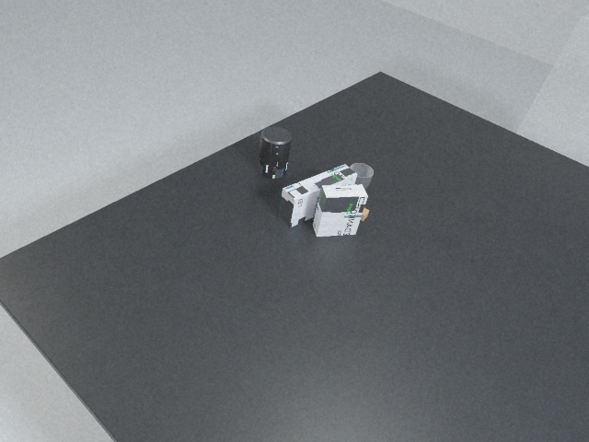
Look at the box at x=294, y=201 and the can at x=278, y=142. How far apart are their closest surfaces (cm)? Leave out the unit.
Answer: 10.9
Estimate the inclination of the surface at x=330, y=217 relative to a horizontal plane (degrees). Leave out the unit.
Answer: 90
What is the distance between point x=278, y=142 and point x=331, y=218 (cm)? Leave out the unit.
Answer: 23.1
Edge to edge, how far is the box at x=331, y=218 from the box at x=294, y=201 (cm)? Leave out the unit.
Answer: 1.8
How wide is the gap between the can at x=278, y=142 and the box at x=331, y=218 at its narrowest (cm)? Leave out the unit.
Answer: 17.3
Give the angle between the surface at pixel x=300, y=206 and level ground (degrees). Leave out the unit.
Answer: 90
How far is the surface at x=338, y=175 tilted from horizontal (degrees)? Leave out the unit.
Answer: 1
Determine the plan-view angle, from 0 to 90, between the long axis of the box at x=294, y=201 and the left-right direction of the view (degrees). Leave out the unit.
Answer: 38
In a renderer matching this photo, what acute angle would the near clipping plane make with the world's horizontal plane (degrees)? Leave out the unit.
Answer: 47
